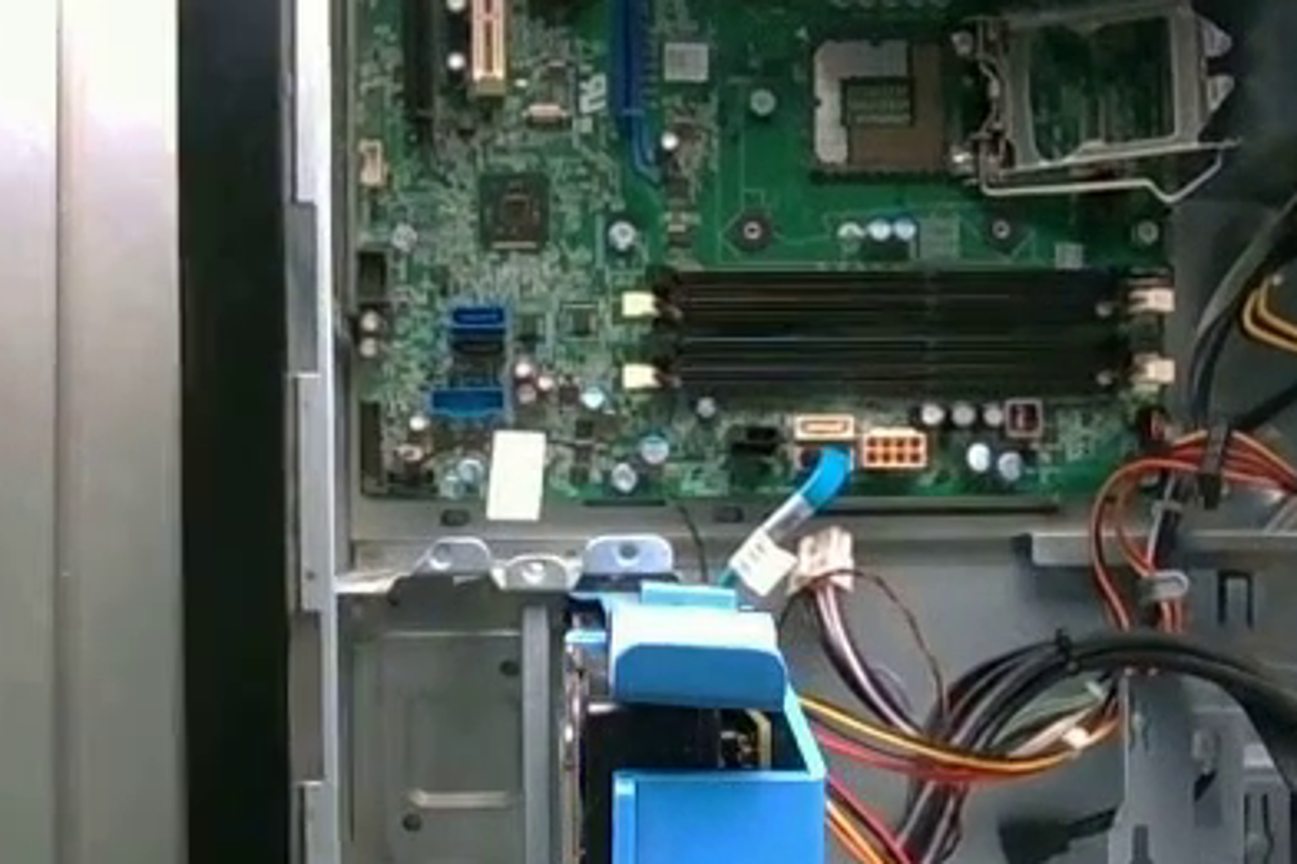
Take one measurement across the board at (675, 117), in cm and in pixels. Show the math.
Actual span ≈ 24.0 cm
Edges: (355, 117), (1169, 117)
Apparent span = 1169 - 355 = 814 px
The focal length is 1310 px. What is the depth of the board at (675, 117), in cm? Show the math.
Distance = focal length × actual span / apparent span = 1310 × 24.0 / 814 = 38.6 cm
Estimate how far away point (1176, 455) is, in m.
0.36
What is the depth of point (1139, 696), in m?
0.35
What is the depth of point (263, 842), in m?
0.24
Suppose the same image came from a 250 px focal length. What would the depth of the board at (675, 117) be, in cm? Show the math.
Distance = focal length × actual span / apparent span = 250 × 24.0 / 814 = 7.4 cm
